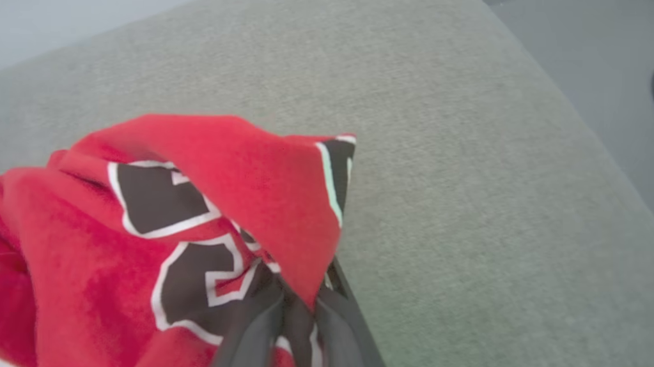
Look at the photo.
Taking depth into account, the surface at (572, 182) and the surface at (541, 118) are 45 millimeters apart.
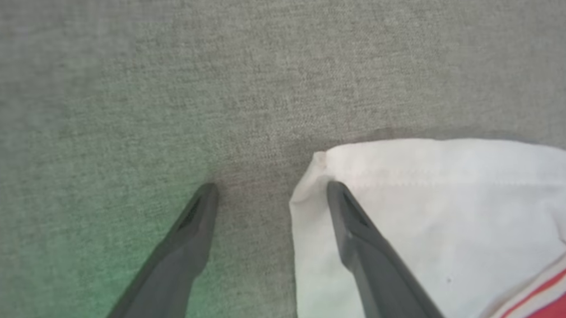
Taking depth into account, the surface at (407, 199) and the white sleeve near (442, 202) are 16 millimeters apart.
